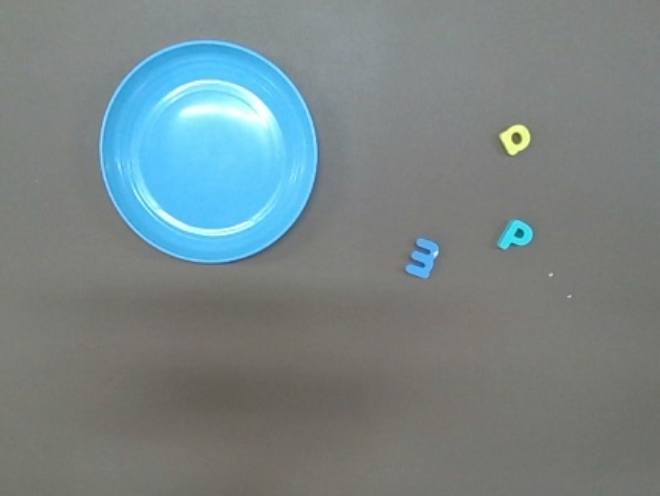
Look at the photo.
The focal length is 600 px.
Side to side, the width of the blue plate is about 7.7 inches.
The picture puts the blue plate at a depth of 22.1 inches.
